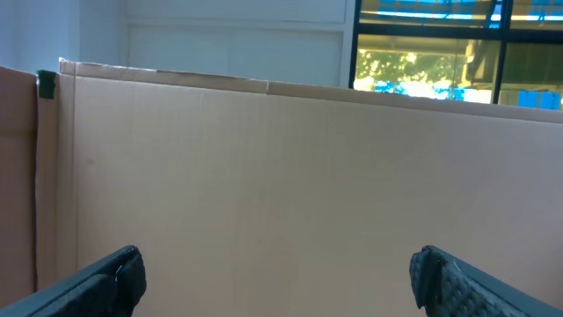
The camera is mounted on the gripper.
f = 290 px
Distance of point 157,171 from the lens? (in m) The depth is 0.714 m.
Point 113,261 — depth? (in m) Depth: 0.080 m.
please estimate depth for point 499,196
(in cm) Point 499,196 sits about 70.0 cm away.
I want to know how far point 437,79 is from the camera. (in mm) I'd estimate 2977 mm.
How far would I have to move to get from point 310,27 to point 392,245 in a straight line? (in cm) About 273.2 cm.
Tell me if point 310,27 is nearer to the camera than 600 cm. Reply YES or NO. YES
